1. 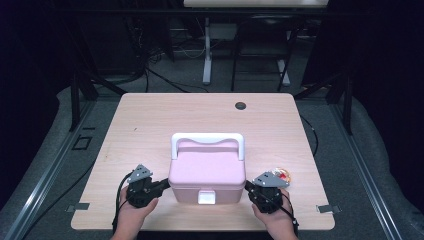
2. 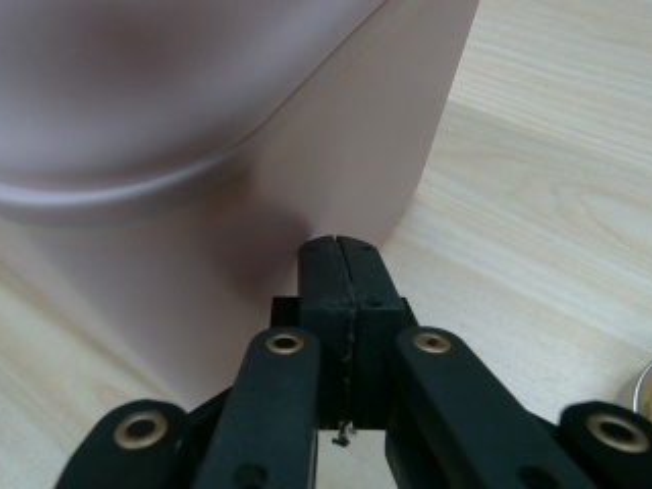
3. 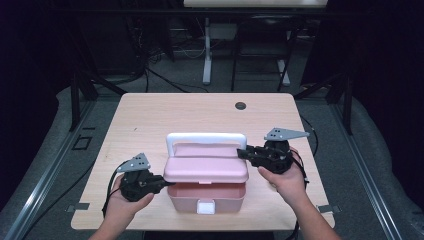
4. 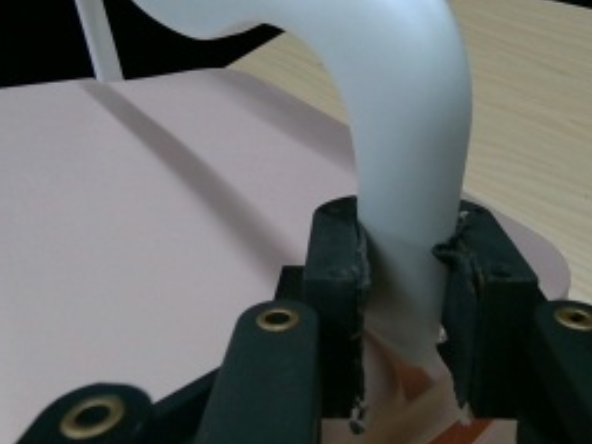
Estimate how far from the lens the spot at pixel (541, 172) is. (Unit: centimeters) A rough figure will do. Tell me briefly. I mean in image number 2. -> 23 centimetres from the camera.
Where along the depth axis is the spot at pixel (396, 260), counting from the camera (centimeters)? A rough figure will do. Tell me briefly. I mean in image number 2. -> Looks like 20 centimetres.
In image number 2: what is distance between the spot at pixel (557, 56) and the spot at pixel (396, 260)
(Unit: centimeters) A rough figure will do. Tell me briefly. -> Estimated: 20 centimetres.
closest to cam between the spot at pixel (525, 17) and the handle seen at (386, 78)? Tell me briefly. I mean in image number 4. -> Should be the handle seen at (386, 78).
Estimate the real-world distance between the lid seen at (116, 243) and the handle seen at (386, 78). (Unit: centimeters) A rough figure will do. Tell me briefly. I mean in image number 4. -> They're about 9 centimetres apart.
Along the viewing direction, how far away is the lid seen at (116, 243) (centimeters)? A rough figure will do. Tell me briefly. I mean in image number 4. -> Around 14 centimetres.
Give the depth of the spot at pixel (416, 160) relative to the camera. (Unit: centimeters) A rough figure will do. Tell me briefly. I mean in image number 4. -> The depth is 8 centimetres.
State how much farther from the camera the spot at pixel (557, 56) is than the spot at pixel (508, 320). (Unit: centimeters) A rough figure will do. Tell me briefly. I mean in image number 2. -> 11 centimetres more distance.
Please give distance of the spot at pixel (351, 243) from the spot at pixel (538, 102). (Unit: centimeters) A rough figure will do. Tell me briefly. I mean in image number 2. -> Close to 21 centimetres.
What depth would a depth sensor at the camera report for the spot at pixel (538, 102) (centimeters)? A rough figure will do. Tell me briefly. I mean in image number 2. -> Around 27 centimetres.
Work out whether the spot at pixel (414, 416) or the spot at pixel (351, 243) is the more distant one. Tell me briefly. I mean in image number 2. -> The spot at pixel (351, 243) is more distant.
